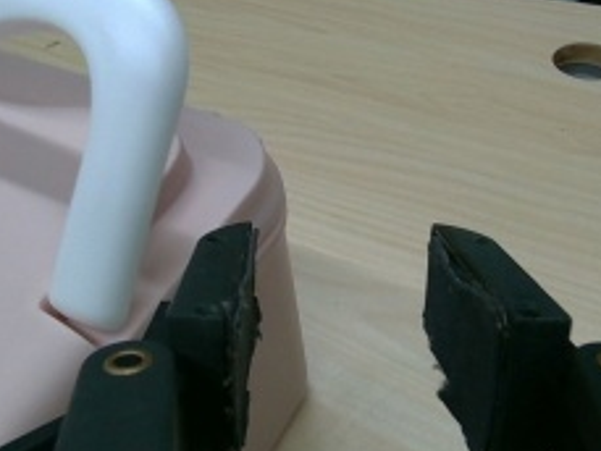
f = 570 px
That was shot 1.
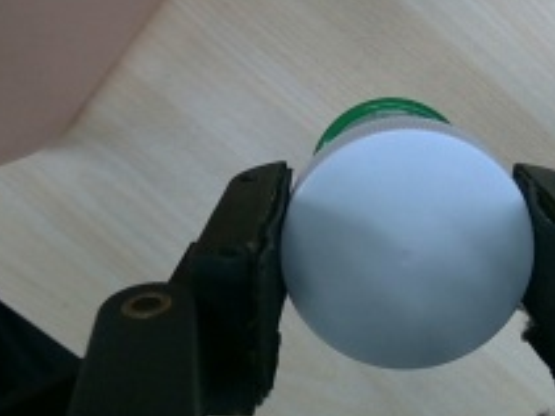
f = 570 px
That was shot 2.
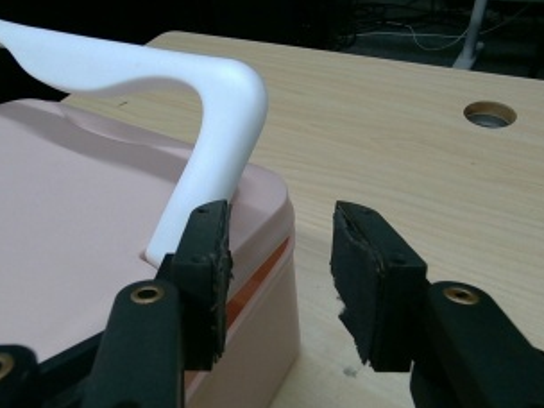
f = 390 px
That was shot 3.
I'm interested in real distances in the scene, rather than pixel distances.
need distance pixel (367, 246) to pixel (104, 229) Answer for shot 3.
Looks like 3.9 inches.
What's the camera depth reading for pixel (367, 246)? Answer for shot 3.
Roughly 3.3 inches from the viewpoint.
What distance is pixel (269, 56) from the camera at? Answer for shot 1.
Depth: 18.6 inches.
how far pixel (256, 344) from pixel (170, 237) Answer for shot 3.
Close to 4.0 inches.
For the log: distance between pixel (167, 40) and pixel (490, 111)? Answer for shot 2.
I'd say 4.7 inches.
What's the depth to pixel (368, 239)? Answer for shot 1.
Looks like 13.0 inches.
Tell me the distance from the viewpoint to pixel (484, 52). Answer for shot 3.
Maybe 66.0 inches.
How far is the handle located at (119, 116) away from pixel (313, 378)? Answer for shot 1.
Approximately 7.4 inches.
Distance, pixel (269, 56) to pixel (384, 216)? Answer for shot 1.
Close to 7.9 inches.
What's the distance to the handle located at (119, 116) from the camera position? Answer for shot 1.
Its depth is about 4.8 inches.
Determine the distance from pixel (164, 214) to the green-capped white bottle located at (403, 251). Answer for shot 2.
Approximately 6.0 inches.
